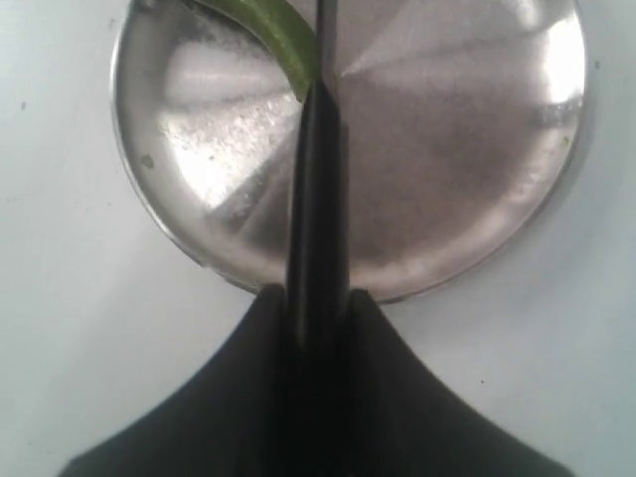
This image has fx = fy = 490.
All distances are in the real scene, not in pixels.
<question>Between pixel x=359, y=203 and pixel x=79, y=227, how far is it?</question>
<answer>18.2 cm</answer>
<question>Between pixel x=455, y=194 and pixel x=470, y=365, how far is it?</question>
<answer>9.1 cm</answer>
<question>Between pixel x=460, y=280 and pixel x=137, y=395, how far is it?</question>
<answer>19.5 cm</answer>
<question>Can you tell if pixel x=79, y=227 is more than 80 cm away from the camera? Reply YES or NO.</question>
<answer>NO</answer>
